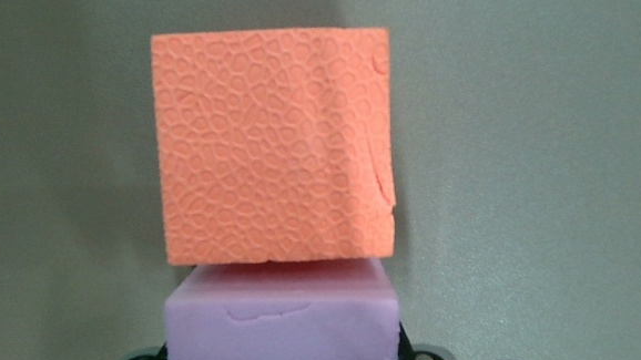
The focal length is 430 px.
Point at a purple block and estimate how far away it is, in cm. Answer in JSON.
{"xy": [276, 342], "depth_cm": 10.5}
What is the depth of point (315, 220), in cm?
10.9
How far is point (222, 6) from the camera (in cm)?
16.6
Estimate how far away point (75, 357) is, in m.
0.182
